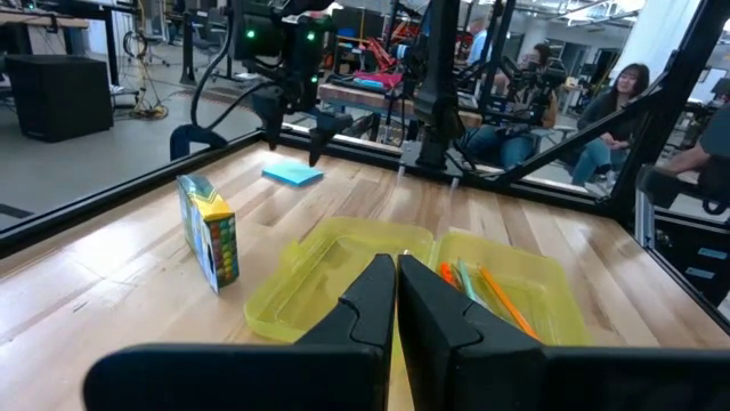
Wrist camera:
Comparing the spot at (301, 56) with the spot at (142, 98), the nearer to the camera is the spot at (301, 56).
Measured from the camera, the farther of the table at (388, 206) and the spot at (642, 345) is the table at (388, 206).
The spot at (603, 304) lies at roughly 16.7 in from the camera.
In the depth comparison of the spot at (445, 379) and the spot at (157, 330), the closer one is the spot at (445, 379).
The 3D distance between the spot at (157, 330) and the table at (388, 206) comes to 14.2 in.
Along the camera's viewing axis, the spot at (621, 18) is 135.2 in out.
